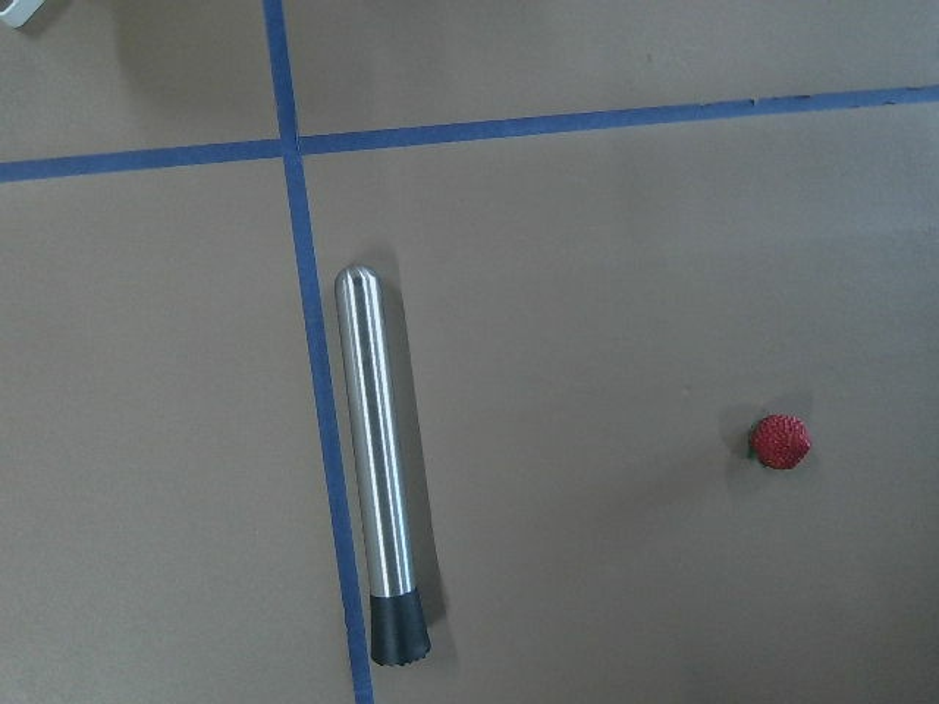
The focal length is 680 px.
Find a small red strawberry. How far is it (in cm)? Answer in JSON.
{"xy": [781, 440], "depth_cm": 38.3}
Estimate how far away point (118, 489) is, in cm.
35.8
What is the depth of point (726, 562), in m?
0.404
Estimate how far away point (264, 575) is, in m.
0.369
